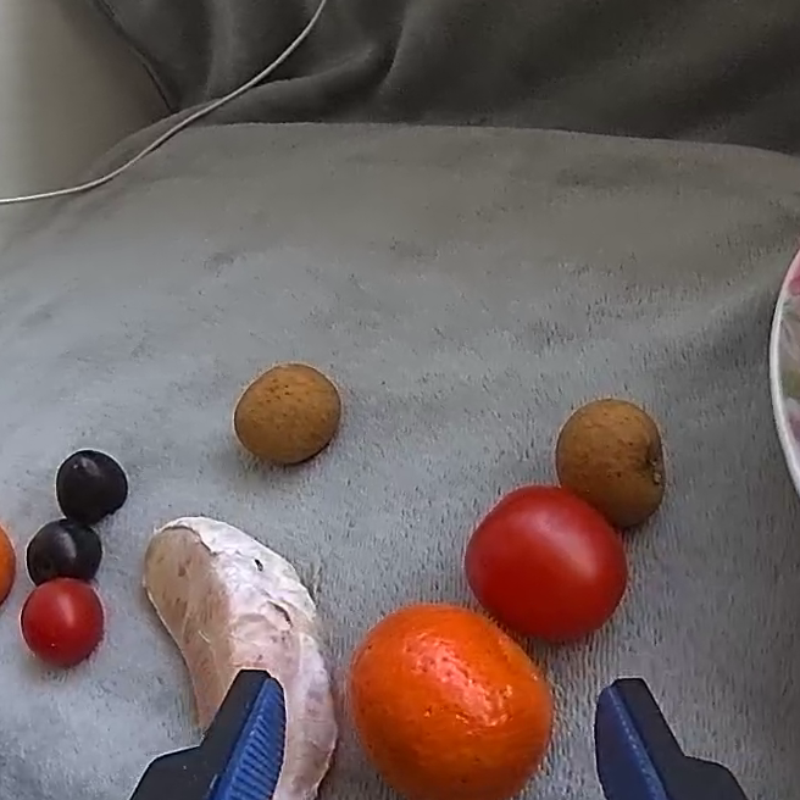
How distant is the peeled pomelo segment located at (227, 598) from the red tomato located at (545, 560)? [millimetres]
70 mm
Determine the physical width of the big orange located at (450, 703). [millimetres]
Around 39 mm across.
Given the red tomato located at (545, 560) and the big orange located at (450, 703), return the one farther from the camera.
The red tomato, it's more distant.
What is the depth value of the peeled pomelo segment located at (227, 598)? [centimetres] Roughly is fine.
The peeled pomelo segment located at (227, 598) sits about 16 cm away.
